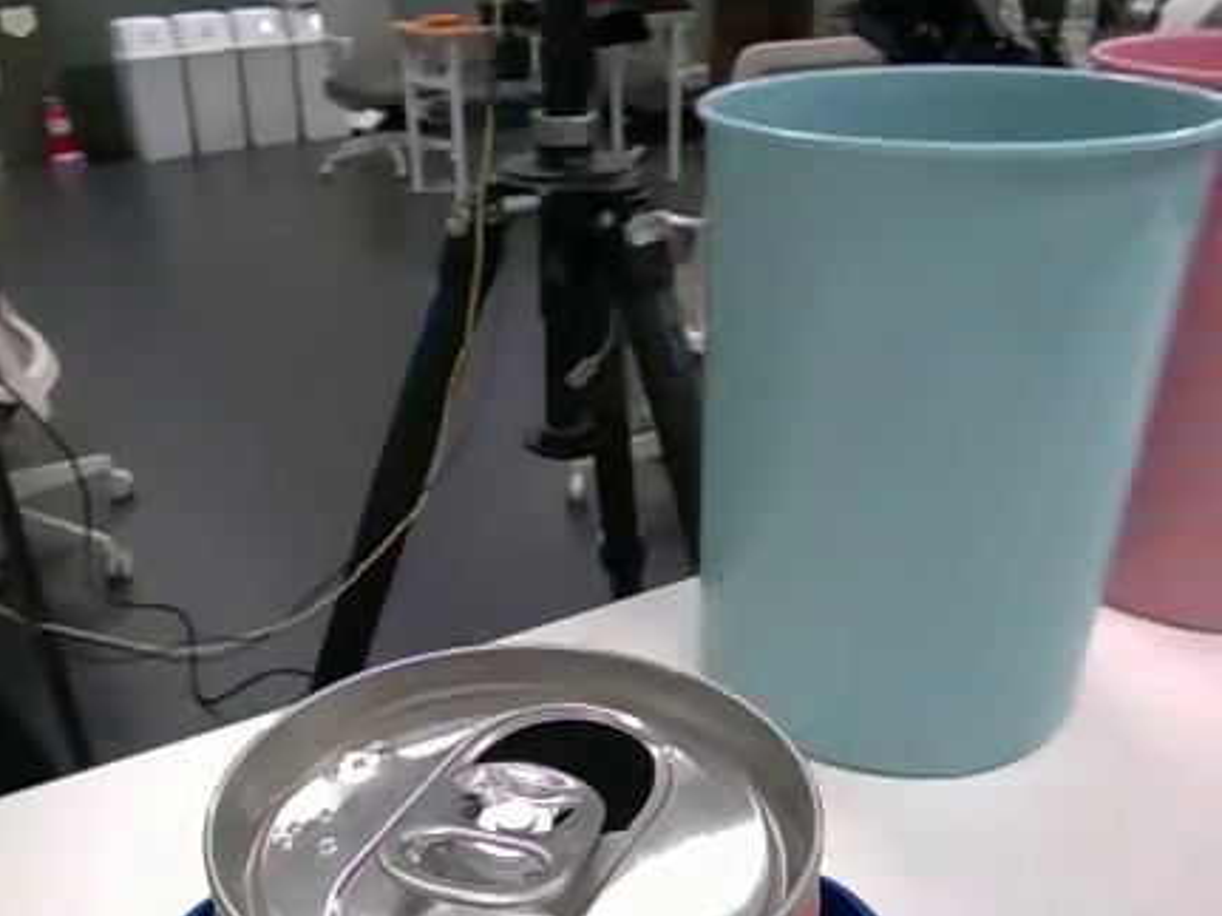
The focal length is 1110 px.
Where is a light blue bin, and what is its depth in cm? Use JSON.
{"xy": [931, 364], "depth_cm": 32.0}
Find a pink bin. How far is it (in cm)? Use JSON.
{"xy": [1172, 534], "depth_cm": 45.9}
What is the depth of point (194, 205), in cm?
514.3
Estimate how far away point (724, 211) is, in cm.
35.2
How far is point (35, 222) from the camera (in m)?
5.066
